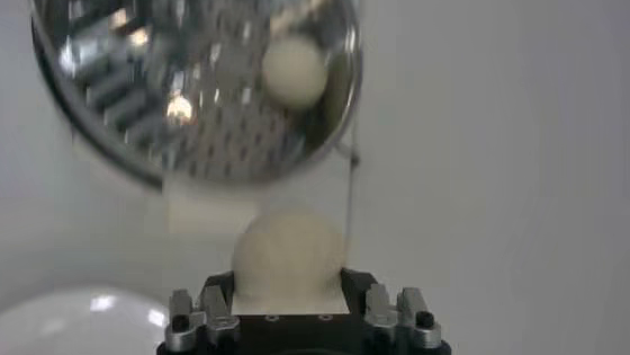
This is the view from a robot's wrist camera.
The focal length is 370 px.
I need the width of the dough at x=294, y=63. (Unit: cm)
6.5
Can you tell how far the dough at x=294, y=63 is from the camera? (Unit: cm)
37.1
